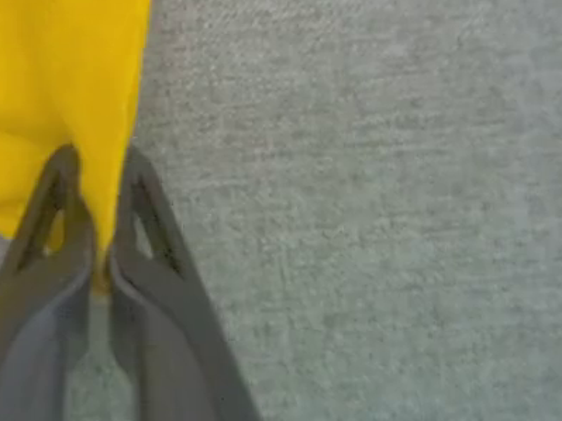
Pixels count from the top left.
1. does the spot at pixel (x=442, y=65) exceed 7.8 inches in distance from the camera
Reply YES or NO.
NO
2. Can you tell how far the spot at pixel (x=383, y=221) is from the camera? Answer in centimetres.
It's about 10.5 centimetres away.
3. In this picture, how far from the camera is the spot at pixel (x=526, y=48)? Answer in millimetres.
The camera is 108 millimetres from the spot at pixel (x=526, y=48).
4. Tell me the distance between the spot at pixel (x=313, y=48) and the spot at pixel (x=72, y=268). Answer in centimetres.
Approximately 4.8 centimetres.
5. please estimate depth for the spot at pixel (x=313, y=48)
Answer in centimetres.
Close to 10.3 centimetres.
